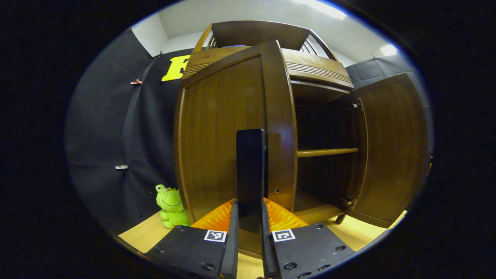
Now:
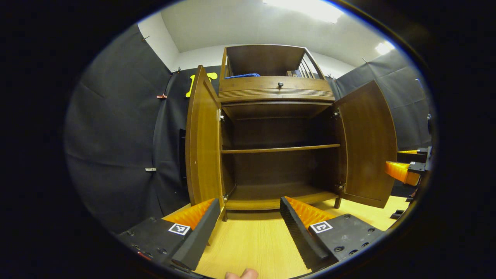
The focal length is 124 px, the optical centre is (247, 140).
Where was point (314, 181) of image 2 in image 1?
[312, 187]
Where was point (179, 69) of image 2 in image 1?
[161, 52]
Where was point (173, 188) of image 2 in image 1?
[148, 187]
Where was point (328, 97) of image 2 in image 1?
[344, 82]
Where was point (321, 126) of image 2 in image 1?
[330, 121]
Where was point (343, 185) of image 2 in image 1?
[353, 200]
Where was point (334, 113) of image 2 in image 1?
[353, 105]
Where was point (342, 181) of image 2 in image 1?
[352, 196]
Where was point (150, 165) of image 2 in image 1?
[121, 162]
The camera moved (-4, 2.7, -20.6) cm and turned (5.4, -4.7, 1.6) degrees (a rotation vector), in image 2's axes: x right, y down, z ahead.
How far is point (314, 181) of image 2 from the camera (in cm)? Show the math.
Match in image 1: (312, 187)
Lens distortion: too large to triangulate
Depth by eye ≈ 75.9 cm
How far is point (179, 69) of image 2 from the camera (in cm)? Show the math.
Match in image 1: (161, 52)
Lens distortion: too large to triangulate
Depth by eye ≈ 104.3 cm
